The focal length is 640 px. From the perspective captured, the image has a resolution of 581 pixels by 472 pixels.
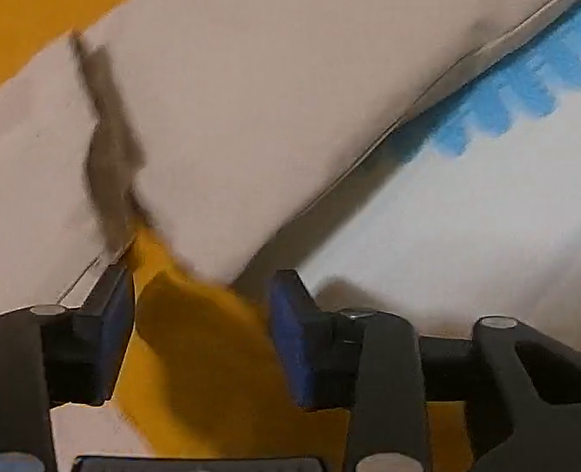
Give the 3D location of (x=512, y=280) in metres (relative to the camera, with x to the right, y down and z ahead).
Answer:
(0.059, 0.013, 0.164)

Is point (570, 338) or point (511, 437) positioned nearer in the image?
point (511, 437)

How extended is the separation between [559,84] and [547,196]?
35 millimetres

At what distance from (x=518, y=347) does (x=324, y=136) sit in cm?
9.3

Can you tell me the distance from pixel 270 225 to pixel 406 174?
45 mm

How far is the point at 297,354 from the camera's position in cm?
10.3

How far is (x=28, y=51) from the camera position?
0.25 metres

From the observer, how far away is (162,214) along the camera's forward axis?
17.2 cm

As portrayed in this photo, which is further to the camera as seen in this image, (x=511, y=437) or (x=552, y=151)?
(x=552, y=151)

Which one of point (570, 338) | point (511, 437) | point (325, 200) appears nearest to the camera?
point (511, 437)

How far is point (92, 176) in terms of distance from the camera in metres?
0.17

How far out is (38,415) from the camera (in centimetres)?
6.9

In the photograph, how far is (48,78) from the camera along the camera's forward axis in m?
0.19

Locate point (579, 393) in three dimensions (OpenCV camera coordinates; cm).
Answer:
(4.0, 2.2, 8.0)

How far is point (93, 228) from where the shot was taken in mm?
162

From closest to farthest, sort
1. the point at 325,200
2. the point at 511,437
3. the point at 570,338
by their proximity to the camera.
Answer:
the point at 511,437
the point at 570,338
the point at 325,200

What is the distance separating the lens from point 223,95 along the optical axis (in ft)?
0.61

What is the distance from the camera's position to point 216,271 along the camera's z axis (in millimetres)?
167

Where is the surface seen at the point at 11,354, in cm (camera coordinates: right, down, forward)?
(-3.7, 1.7, 8.2)

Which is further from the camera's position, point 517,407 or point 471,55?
point 471,55

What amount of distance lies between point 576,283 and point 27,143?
0.528 feet

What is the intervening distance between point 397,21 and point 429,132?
0.111 ft

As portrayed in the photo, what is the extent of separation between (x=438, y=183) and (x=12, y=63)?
7.28 inches
